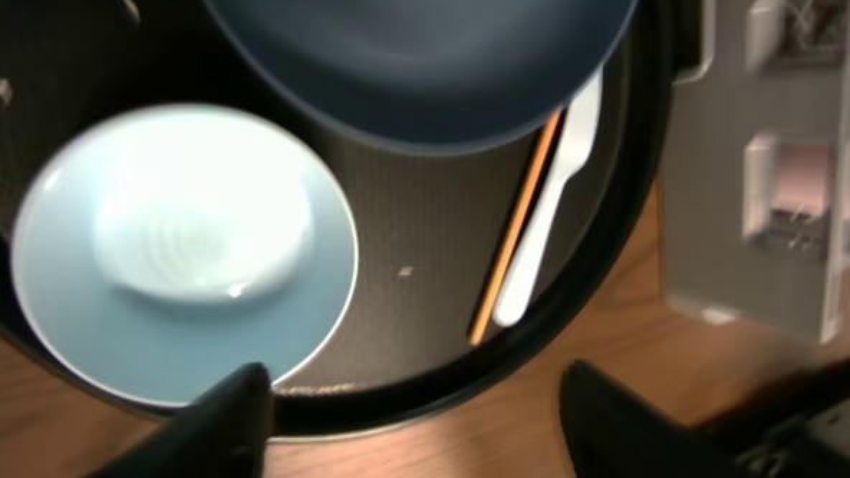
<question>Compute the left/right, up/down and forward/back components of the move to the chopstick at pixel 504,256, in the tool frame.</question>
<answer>right 5.1 cm / down 6.6 cm / forward 16.4 cm</answer>
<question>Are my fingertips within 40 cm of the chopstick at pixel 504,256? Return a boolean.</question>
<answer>true</answer>
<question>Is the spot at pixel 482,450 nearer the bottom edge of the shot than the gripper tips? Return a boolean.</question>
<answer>true</answer>
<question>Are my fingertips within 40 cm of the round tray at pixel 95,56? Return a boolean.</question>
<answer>true</answer>
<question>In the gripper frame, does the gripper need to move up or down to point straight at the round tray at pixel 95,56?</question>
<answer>up</answer>
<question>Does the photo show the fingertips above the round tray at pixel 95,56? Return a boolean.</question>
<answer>false</answer>
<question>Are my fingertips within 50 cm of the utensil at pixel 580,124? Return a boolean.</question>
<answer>true</answer>
